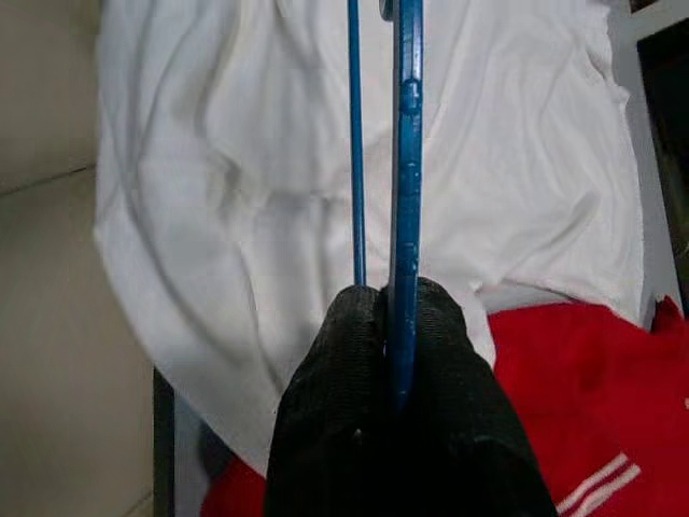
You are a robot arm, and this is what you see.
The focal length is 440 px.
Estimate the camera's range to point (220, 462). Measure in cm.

approximately 16.9 cm

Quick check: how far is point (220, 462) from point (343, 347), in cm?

approximately 13.0 cm

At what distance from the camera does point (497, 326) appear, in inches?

approximately 9.3 in

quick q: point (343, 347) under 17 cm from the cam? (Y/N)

Y

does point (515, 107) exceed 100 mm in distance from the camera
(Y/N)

Y

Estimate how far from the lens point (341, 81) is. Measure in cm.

approximately 18.5 cm

